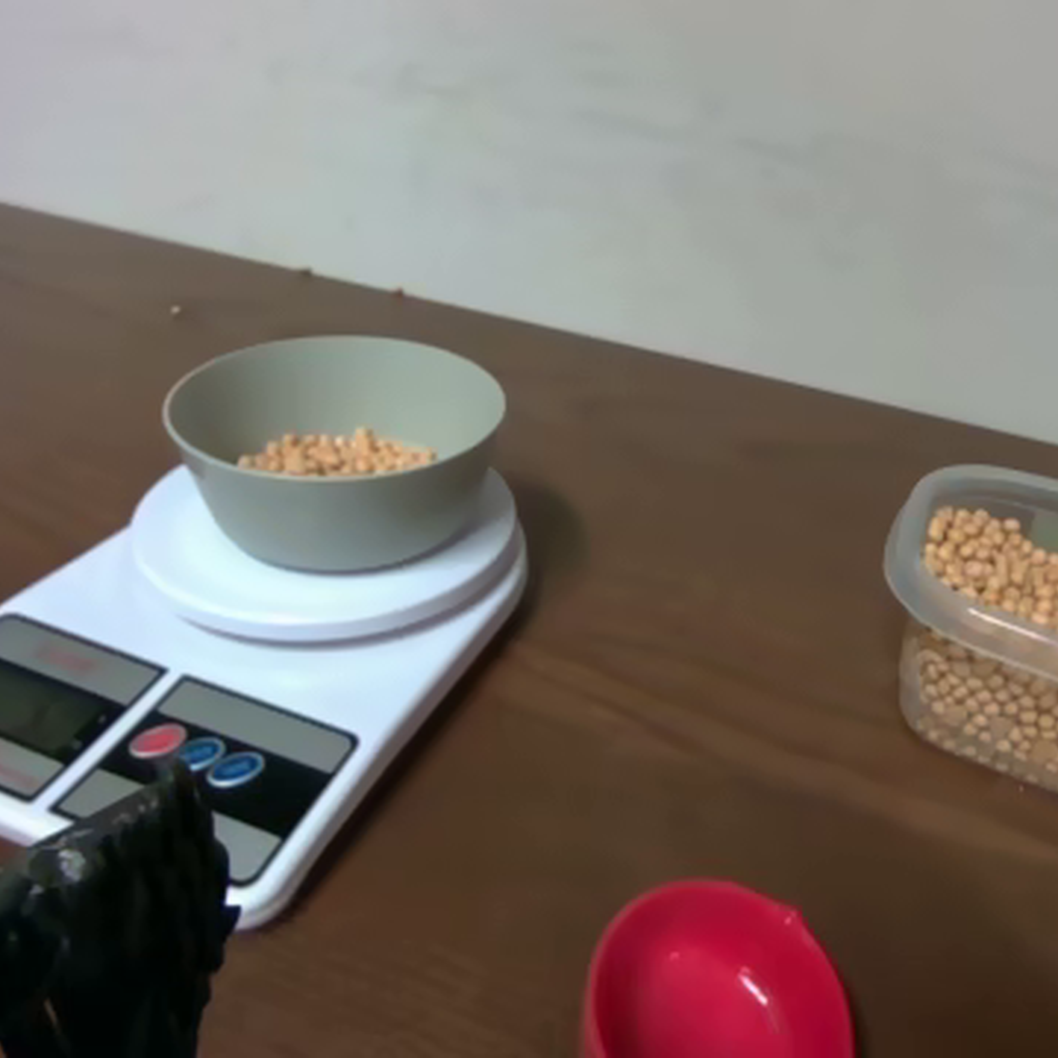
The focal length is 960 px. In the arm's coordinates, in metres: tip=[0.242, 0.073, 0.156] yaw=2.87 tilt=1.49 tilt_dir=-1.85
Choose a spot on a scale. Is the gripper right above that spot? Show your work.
Scale: at (210, 659)
Going straight down, the gripper lands: below the picture
Offset right in the picture ≈ -0.143 m
Offset up in the picture ≈ 0.183 m
Picture right, in the arm's axes = (cos(yaw), sin(yaw)) = (cos(2.87), sin(2.87)) = (-0.963, 0.268)
Picture up, in the arm's axes = (-sin(yaw), cos(yaw)) = (-0.268, -0.963)
Move = offset right × picture right + offset up × picture up = -0.143 × (-0.963, 0.268) + 0.183 × (-0.268, -0.963) = (0.089, -0.215) m
New position = tip + move = (0.242, 0.073) + (0.089, -0.215) = (0.331, -0.142) m
Length of the move = √(0.089² + (-0.215)²) = 0.233 m
Lined up (within 0.02 m)? 0.233 ≥ 0.02, so no
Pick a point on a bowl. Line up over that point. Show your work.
Bowl: at (304, 383)
Going straight down, the gripper lands: below the picture
Offset right in the picture ≈ -0.148 m
Offset up in the picture ≈ 0.299 m
Picture right, in the arm's axes = (cos(yaw), sin(yaw)) = (cos(2.87), sin(2.87)) = (-0.963, 0.268)
Picture up, in the arm's axes = (-sin(yaw), cos(yaw)) = (-0.268, -0.963)
Move = offset right × picture right + offset up × picture up = -0.148 × (-0.963, 0.268) + 0.299 × (-0.268, -0.963) = (0.062, -0.328) m
New position = tip + move = (0.242, 0.073) + (0.062, -0.328) = (0.304, -0.255) m
Length of the move = √(0.062² + (-0.328)²) = 0.334 m
Lined up already (within 0.02 m)? 0.334 ≥ 0.02, so no
